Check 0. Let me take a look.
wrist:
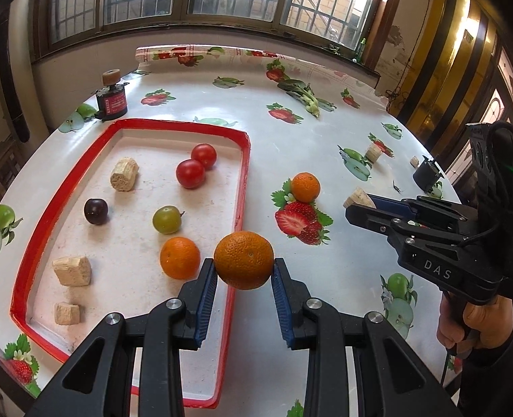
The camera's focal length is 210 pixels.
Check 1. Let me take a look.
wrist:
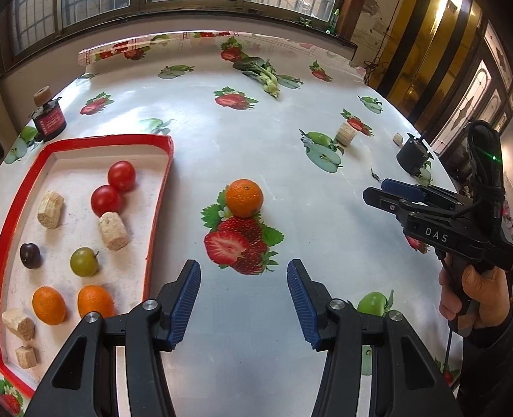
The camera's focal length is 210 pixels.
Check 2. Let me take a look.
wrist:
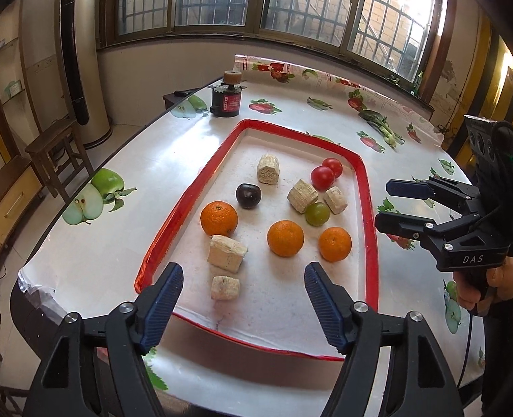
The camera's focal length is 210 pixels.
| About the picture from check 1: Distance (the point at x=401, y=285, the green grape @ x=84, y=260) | 333 millimeters |
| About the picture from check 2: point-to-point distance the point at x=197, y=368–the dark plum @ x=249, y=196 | 172 millimeters |
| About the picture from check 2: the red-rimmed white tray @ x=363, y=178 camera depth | 277 millimeters |
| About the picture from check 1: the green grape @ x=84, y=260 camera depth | 122 millimeters |
